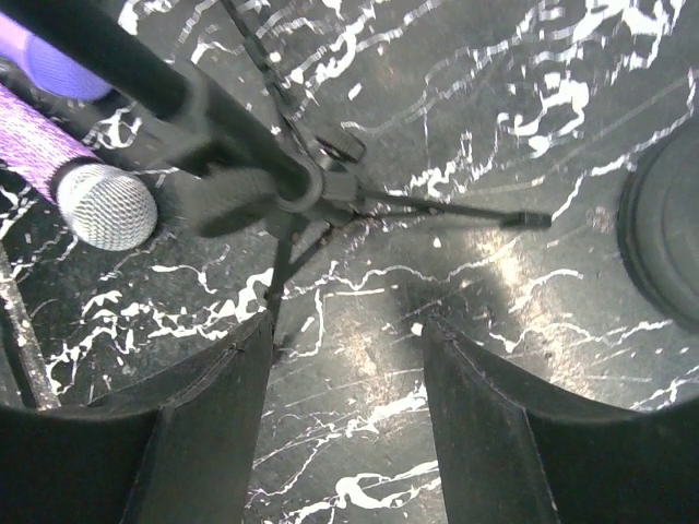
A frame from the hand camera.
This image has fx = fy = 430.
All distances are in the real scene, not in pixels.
point-to-point distance the spot at pixel <510, 223>–the spot at pixel <437, 76>	3.6 in
range to the spot at pixel <510, 223>	8.9 in
camera depth of the spot at pixel <608, 451>	1.8 in
3D dist the spot at pixel <608, 451> to the spot at pixel <387, 33>	10.1 in
depth of the spot at pixel <674, 302>	7.6 in
the spot at pixel <529, 121> camera range	8.9 in
true distance the spot at pixel <674, 302> to the spot at pixel <529, 121>	4.4 in
